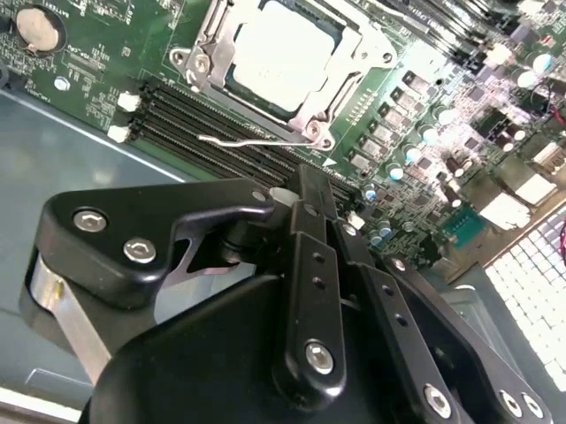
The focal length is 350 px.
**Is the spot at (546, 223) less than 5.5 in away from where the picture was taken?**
no

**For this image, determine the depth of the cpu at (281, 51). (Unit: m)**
0.174 m

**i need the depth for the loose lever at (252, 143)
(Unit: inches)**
8.2 in

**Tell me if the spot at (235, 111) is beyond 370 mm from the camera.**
no

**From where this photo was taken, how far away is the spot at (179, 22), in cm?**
17.6 cm

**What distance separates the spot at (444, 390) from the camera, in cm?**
6.7 cm

